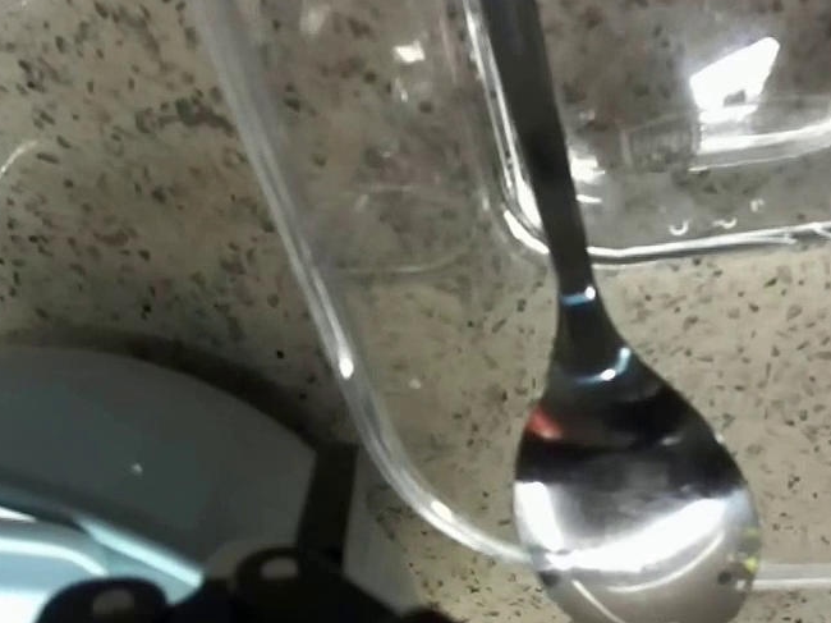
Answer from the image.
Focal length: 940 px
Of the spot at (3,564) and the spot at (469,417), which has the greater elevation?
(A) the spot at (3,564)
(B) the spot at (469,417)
(A)
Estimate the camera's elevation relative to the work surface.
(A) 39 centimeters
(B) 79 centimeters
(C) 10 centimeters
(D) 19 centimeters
(D)
